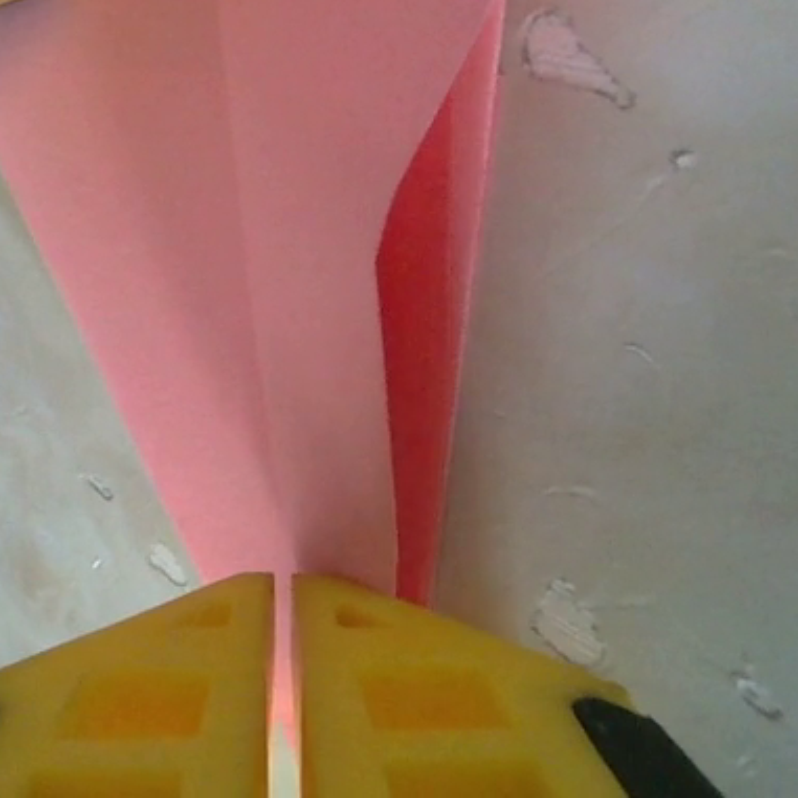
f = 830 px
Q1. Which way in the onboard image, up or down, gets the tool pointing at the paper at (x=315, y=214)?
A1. Up.

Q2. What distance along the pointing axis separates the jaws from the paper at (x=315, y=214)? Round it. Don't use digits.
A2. Two centimetres.

